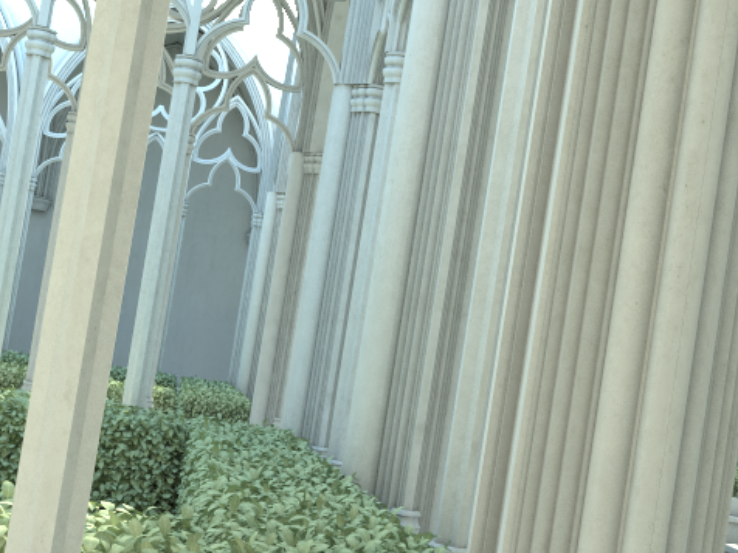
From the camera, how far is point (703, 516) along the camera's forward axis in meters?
4.06

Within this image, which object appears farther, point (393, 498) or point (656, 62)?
point (393, 498)

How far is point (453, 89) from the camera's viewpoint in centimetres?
782

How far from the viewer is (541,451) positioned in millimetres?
4075

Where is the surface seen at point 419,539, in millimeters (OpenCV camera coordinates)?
(202, 1050, 5451)

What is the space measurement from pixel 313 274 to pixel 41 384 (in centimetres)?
855

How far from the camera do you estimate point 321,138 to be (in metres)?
17.0

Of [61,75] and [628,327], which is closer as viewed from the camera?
[628,327]

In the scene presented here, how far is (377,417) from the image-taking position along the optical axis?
7.80 meters

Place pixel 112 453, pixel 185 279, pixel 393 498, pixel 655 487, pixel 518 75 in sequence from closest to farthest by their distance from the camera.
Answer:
pixel 655 487, pixel 518 75, pixel 393 498, pixel 112 453, pixel 185 279

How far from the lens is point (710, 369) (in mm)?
4010

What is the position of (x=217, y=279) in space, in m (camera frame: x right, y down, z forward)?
(-3.20, 0.07, 29.59)

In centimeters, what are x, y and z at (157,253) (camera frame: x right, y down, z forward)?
(-186, -20, 1230)

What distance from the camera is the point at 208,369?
1160 inches

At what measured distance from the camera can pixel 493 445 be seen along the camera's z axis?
4.49m

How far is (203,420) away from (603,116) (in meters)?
7.21

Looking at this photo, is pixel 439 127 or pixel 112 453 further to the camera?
pixel 112 453

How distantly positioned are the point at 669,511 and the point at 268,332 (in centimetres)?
1327

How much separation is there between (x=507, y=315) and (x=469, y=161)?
131 inches

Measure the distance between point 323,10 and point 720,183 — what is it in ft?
44.1

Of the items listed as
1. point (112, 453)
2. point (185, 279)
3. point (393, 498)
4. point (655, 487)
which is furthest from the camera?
point (185, 279)

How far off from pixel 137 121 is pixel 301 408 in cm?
854

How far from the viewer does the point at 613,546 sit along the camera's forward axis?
3.91 meters
